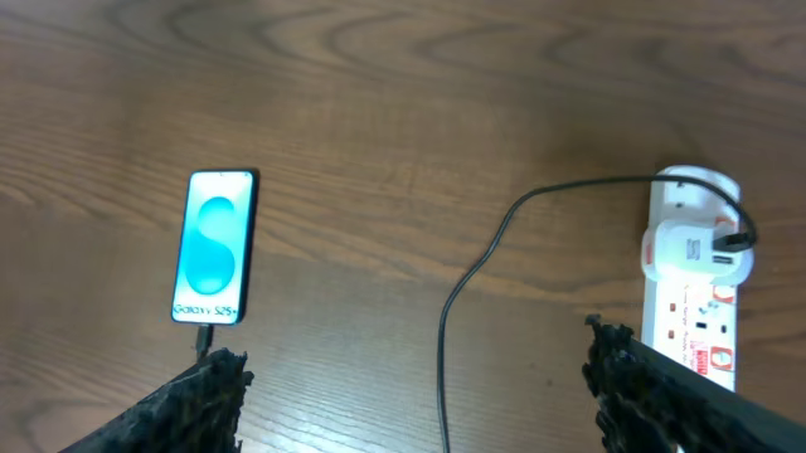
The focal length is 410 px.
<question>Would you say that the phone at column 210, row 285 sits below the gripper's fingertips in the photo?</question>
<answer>no</answer>
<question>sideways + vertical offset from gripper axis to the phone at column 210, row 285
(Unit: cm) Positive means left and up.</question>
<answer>(+18.9, -15.2)</answer>
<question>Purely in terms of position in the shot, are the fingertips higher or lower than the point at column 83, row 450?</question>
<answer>higher</answer>
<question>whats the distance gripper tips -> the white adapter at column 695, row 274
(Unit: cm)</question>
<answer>31.2</answer>
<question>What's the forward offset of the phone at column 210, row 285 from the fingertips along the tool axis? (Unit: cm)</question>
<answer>27.1</answer>
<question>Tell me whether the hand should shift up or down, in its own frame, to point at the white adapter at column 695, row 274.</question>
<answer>down</answer>
